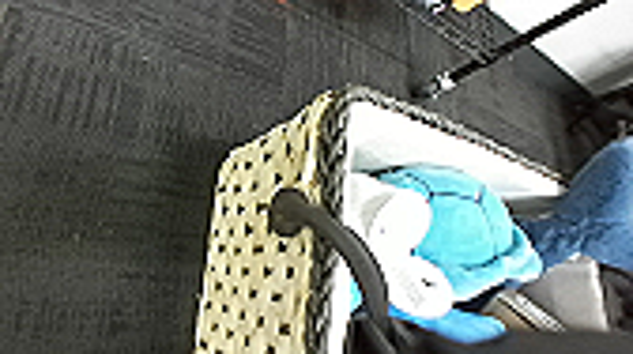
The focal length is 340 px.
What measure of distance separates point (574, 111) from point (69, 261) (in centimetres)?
212.9

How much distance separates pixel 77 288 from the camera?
412 millimetres

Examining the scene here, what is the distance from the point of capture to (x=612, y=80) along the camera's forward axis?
1.51 metres

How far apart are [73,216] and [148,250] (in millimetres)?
101

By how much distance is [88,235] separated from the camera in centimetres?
43.2

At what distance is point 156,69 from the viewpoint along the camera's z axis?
0.54 m

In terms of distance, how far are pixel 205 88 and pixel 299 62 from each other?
0.23 meters

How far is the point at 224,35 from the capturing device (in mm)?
626

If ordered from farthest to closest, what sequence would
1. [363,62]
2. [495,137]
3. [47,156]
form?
[495,137]
[363,62]
[47,156]

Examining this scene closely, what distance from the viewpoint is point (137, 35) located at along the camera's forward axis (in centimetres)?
53.1

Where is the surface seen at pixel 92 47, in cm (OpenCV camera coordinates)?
(-32.0, -20.3, 48.8)

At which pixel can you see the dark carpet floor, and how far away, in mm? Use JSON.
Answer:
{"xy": [96, 141], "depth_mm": 462}

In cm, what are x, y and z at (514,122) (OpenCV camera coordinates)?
(77.5, -24.6, 129.0)

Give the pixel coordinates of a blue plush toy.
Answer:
[454,227]

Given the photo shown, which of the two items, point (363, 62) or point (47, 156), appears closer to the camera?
point (47, 156)

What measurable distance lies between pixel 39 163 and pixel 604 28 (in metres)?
1.77

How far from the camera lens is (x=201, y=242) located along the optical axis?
0.51 metres

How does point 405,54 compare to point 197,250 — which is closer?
point 197,250

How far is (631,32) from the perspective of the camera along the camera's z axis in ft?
4.18

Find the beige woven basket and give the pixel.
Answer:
(254,265)
